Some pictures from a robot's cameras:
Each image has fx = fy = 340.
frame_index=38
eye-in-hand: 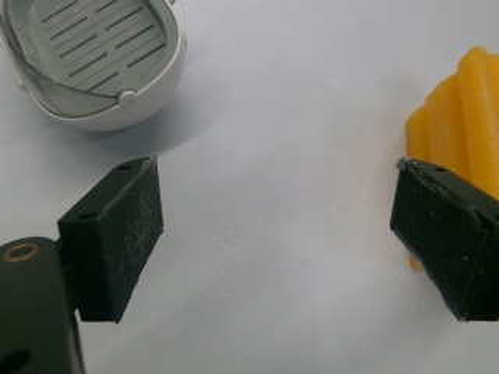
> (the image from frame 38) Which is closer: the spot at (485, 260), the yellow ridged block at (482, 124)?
spot at (485, 260)
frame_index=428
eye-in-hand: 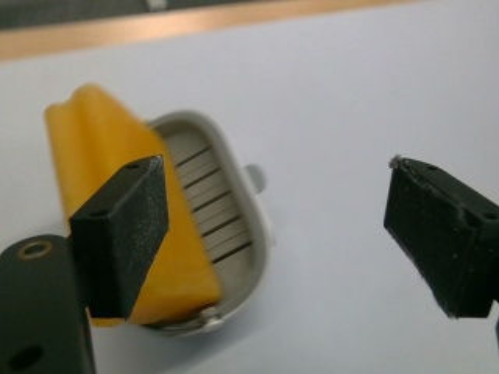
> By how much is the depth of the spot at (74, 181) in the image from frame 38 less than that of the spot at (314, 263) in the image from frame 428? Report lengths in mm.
35
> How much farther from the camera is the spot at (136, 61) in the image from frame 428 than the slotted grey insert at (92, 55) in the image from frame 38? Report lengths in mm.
100
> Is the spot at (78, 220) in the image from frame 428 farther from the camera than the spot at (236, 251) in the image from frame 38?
No.
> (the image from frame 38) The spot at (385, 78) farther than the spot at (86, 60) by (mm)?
52
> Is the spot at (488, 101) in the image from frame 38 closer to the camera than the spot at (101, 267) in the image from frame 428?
No.
